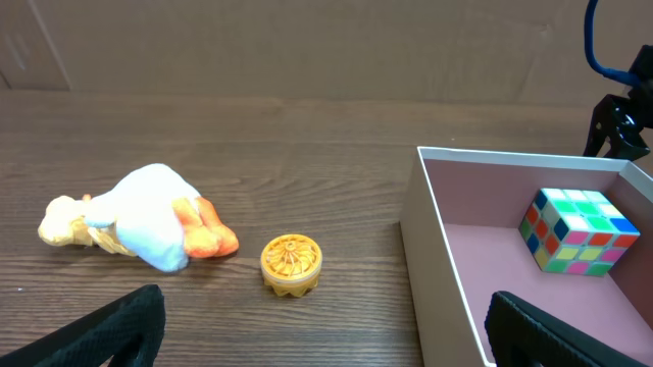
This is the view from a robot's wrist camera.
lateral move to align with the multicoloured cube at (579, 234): 20.9 cm to the right
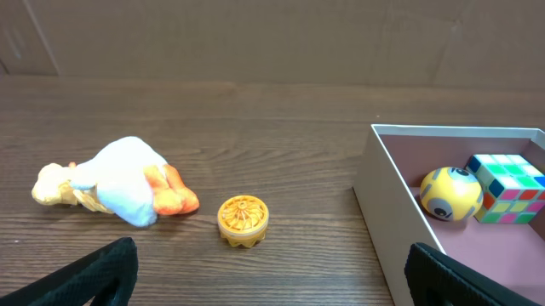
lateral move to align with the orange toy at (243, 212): 3.0 cm to the left
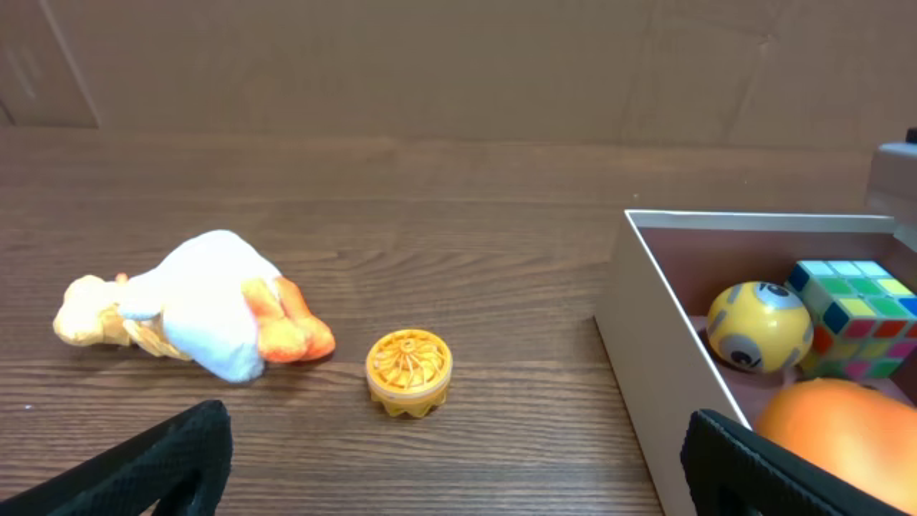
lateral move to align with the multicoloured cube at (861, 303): 24.8 cm to the right
